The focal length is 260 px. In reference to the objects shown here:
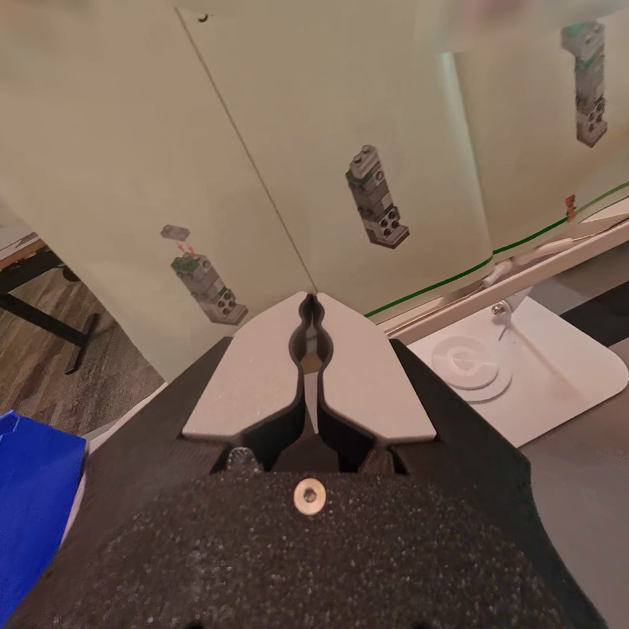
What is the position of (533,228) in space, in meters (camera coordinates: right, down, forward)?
(0.113, -0.044, 0.136)

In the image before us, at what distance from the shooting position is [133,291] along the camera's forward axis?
0.120 meters

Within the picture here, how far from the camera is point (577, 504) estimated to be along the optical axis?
202mm

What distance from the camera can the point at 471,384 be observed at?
0.872ft

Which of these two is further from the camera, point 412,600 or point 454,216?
point 454,216

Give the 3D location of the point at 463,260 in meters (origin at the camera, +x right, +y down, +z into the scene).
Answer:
(0.077, -0.028, 0.136)

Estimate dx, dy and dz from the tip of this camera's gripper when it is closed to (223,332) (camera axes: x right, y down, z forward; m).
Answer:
(-0.044, 0.018, -0.013)

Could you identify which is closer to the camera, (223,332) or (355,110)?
(355,110)

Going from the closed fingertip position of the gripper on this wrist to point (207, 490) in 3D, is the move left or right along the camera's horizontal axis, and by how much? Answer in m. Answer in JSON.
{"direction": "left", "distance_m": 0.019}

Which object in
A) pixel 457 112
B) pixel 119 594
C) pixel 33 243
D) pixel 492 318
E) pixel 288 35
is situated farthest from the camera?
pixel 33 243

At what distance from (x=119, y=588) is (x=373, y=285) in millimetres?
123

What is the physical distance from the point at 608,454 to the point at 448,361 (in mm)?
133

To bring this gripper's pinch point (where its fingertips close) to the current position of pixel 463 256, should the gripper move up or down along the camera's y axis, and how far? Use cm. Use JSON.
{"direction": "up", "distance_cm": 2.1}

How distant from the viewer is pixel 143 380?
58.61 inches

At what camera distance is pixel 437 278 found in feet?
0.451

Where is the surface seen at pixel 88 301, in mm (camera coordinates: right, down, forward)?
(-2026, -113, 2364)

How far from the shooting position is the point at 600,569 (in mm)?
180

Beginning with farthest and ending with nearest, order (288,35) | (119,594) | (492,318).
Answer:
(492,318) > (288,35) > (119,594)

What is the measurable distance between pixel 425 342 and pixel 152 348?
282 millimetres

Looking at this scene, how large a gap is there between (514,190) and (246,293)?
0.139m

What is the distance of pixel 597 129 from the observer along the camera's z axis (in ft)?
0.395

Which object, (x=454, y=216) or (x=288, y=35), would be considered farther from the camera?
(x=454, y=216)

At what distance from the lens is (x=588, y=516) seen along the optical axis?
19.6cm

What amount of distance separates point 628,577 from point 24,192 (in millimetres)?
396

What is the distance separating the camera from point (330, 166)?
0.109 m

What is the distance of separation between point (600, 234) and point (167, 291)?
8.57 inches

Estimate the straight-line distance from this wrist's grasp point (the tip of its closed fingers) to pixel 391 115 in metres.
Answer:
0.086
